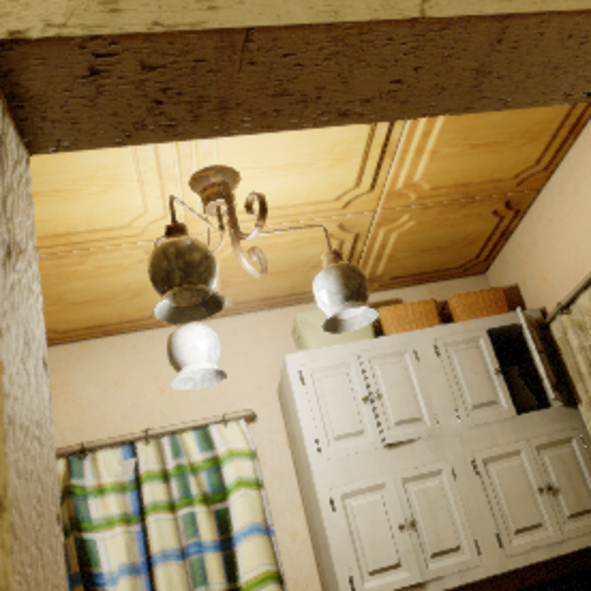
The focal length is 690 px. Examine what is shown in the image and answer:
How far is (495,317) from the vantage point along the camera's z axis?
325 cm

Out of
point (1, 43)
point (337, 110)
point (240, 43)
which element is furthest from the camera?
point (337, 110)

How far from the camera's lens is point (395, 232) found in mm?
3244

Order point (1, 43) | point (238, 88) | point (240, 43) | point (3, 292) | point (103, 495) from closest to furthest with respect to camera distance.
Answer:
1. point (3, 292)
2. point (1, 43)
3. point (240, 43)
4. point (238, 88)
5. point (103, 495)

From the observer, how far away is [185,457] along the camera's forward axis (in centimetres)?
325

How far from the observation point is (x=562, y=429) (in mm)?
3015

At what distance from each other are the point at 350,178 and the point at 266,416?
132 centimetres

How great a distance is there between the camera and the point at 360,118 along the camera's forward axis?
117 centimetres

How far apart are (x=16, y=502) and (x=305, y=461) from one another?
94.5 inches

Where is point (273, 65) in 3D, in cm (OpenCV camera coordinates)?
(-3, -34, 102)

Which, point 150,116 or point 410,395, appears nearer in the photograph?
point 150,116

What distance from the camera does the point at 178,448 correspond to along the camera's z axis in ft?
10.6

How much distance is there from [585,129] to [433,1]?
6.73 ft

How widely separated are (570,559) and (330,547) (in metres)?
1.33

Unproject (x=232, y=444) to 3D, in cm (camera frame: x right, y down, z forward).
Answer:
(-28, 70, 325)

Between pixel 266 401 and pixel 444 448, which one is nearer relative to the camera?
pixel 444 448

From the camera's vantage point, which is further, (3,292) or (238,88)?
(238,88)

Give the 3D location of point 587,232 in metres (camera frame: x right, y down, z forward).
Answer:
(1.28, -0.27, 2.86)

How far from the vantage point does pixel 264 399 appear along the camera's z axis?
11.4 feet

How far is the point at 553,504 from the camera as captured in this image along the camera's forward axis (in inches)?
112

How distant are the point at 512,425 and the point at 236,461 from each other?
127 cm

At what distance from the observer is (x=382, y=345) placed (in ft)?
10.3

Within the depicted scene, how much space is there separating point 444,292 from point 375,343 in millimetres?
881
